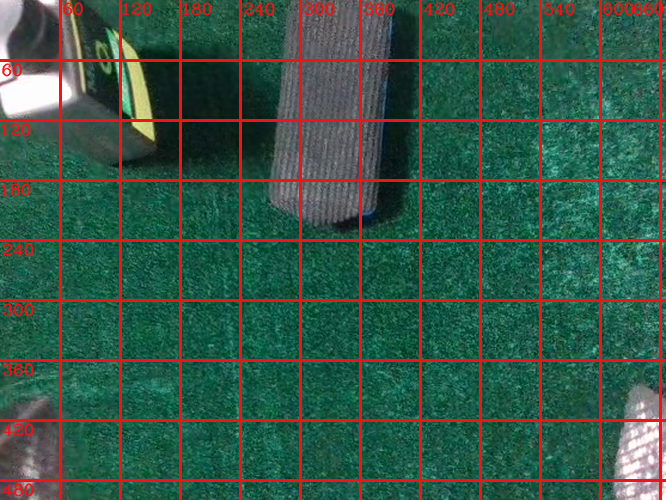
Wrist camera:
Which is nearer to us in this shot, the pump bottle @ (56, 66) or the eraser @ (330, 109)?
The pump bottle.
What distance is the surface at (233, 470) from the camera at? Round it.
About 39 cm.
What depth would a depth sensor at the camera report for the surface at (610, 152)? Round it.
About 38 cm.
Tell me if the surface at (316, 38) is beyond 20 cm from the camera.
Yes.
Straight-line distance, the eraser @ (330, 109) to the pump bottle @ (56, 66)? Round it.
About 13 cm.
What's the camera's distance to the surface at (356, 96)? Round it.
About 37 cm.
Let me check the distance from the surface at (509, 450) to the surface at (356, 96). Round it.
About 20 cm.
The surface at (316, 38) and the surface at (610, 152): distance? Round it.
About 16 cm.
